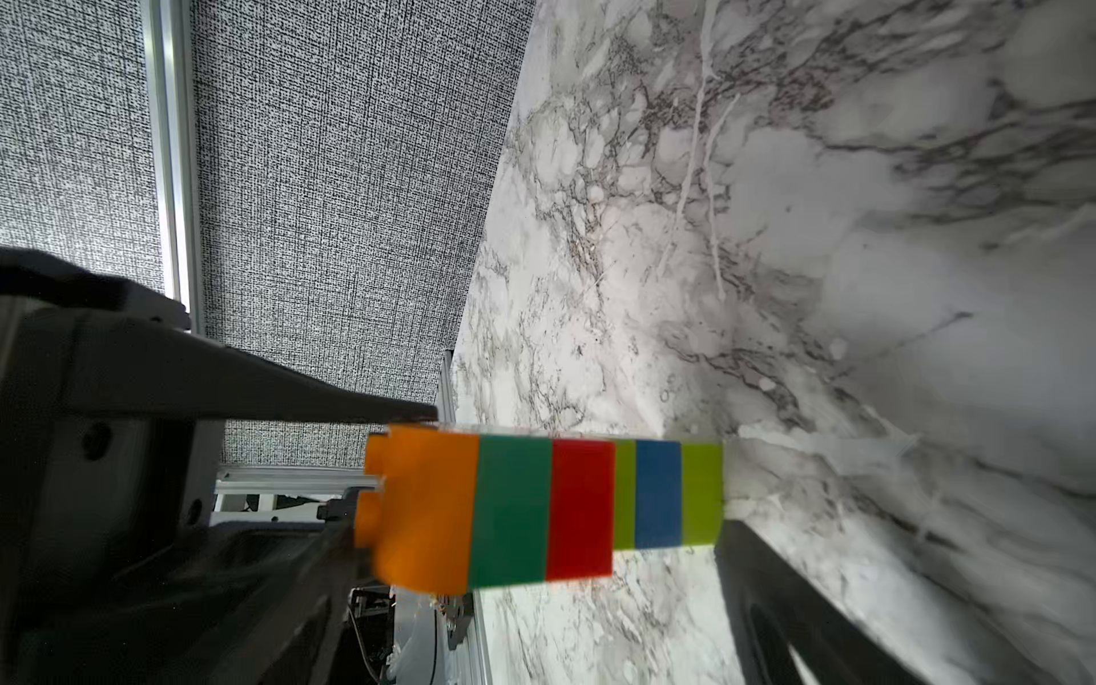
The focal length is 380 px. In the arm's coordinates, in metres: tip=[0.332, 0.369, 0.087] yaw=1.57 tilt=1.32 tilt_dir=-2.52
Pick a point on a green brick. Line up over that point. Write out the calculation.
Green brick: at (515, 460)
Spot straight below the gripper: (536, 550)
Error right in the image ≈ 0.001 m
Error up in the image ≈ 0.020 m
Image right, in the arm's axes = (cos(yaw), sin(yaw)) = (cos(1.57), sin(1.57)) = (0.001, 1.000)
Image up, in the arm's axes = (-sin(yaw), cos(yaw)) = (-1.000, 0.001)
Move = error right · image right + error up · image up = 0.001 · (0.001, 1.000) + 0.020 · (-1.000, 0.001) = (-0.020, 0.001) m
Goal = tip + move = (0.332, 0.369) + (-0.020, 0.001) = (0.312, 0.370) m
Distance to move = √((-0.020)² + 0.001²) = 0.02002 m
Lined up already (within 0.02 m)? 0.02002 ≥ 0.02, so no
